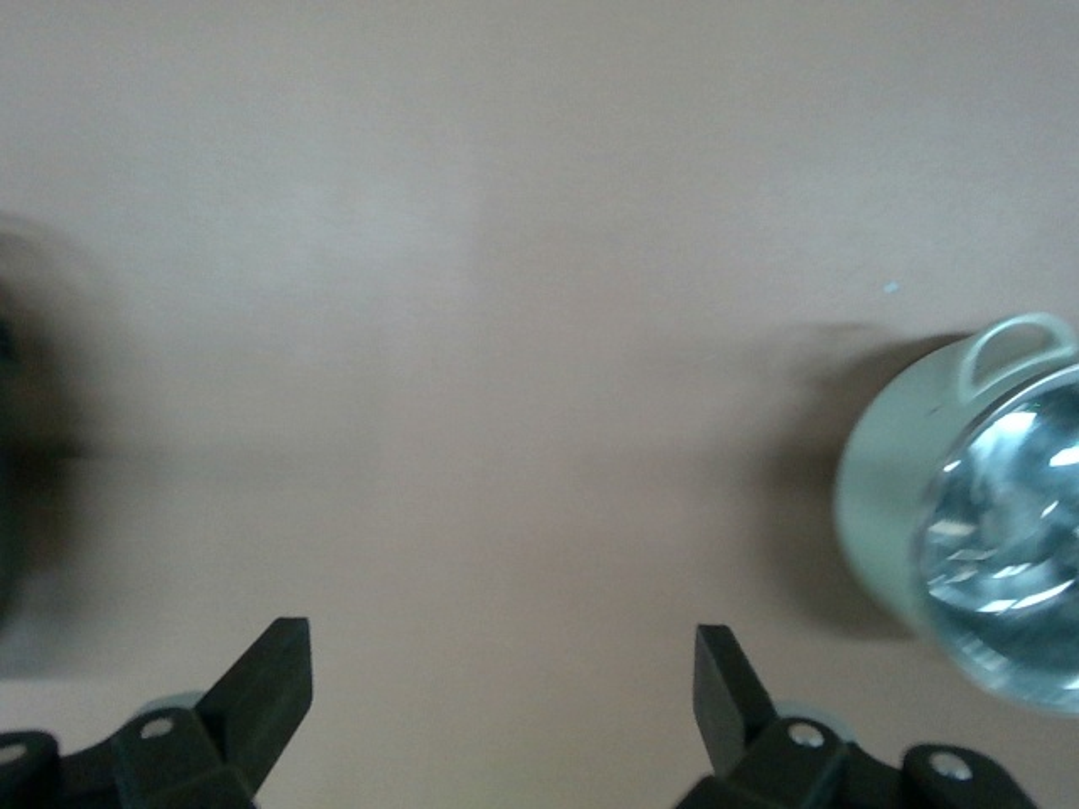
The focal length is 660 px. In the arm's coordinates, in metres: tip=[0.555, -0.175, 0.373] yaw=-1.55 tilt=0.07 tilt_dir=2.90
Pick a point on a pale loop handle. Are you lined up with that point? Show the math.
Pale loop handle: at (975, 380)
Going straight down, the gripper lands at: (541, 414)
Offset right in the image: about 0.286 m
Offset up in the image: about 0.037 m
Image right, in the arm's axes = (cos(yaw), sin(yaw)) = (cos(-1.55), sin(-1.55)) = (0.021, -1.000)
Image up, in the arm's axes = (-sin(yaw), cos(yaw)) = (1.000, 0.021)
Move = offset right * image right + offset up * image up = 0.286 * (0.021, -1.000) + 0.037 * (1.000, 0.021) = (0.043, -0.285) m
Goal = tip + move = (0.555, -0.175) + (0.043, -0.285) = (0.598, -0.460) m
Distance to move = sqrt(0.043^2 + (-0.285)^2) = 0.288 m
Lined up (within 0.02 m)? 0.288 >= 0.02, so no
